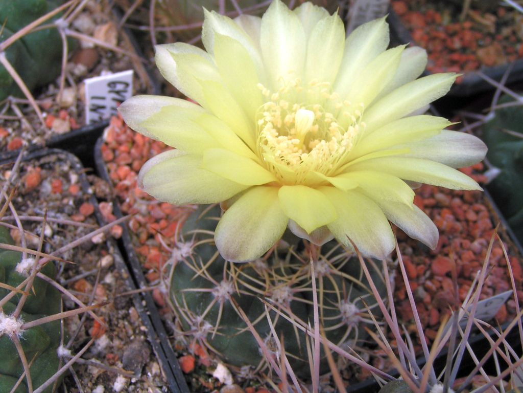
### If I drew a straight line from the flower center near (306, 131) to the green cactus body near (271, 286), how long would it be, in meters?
Around 0.031 meters.

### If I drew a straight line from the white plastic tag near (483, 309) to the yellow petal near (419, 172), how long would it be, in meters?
Around 0.059 meters.

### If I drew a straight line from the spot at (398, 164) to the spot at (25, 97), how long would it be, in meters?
Around 0.117 meters.

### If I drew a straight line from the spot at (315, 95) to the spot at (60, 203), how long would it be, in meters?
Around 0.073 meters.

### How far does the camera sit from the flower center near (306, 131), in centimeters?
Around 15.1 centimeters.

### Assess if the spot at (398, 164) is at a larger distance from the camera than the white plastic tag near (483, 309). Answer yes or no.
No.

